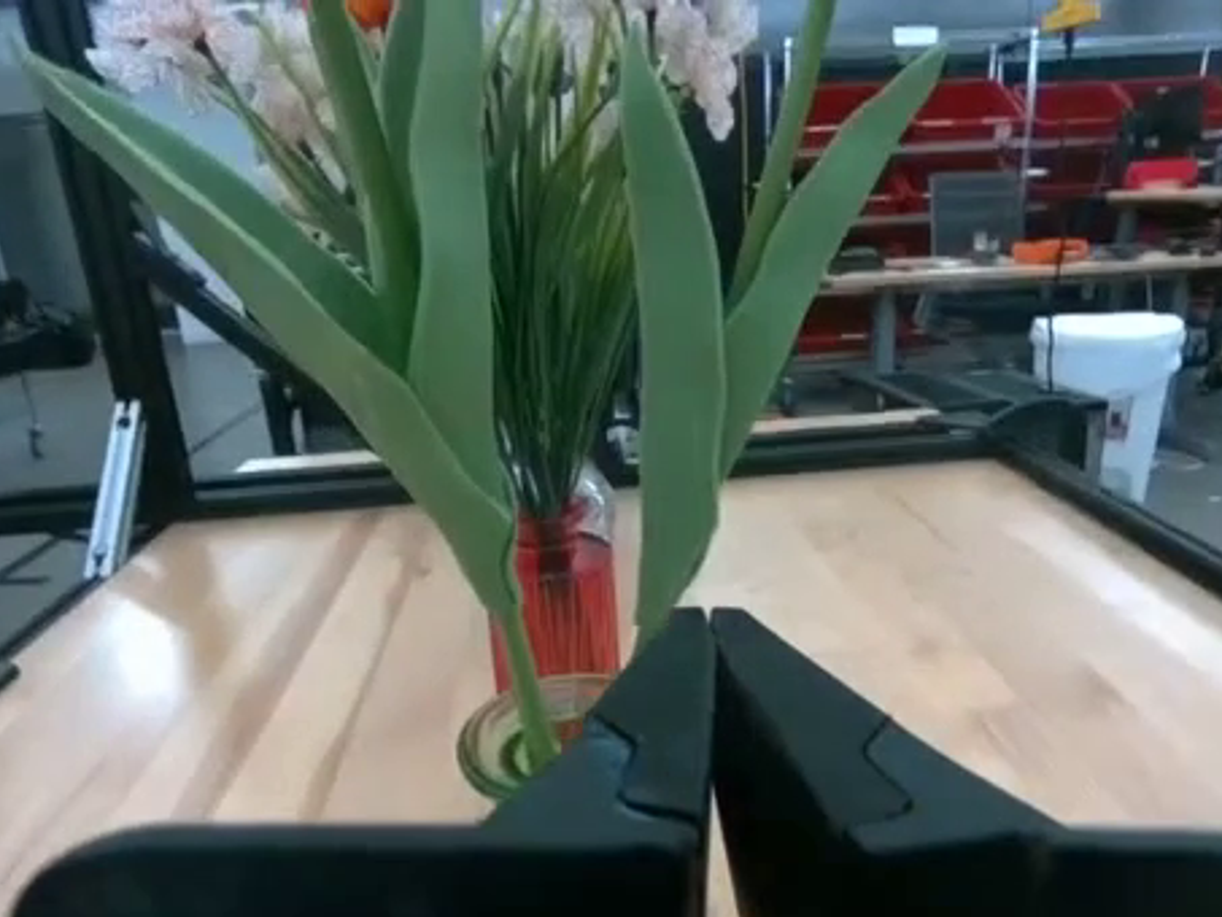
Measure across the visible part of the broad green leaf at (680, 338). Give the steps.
Physical size ≈ 1.3 cm
Endpoints: (639, 340), (720, 338)
Size in the image = √((720 - 639)² + (340 - 338)²) = 81 px
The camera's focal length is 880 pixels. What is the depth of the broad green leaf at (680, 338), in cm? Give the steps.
Depth = focal length · physical size / size in the image = 880 · 1.3 / 81 = 14.1 cm
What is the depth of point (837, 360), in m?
3.643
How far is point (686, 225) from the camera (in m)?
0.136
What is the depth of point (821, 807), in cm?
6.2
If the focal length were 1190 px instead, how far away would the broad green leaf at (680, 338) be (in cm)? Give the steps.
Depth = focal length · physical size / size in the image = 1190 · 1.3 / 81 = 19.1 cm
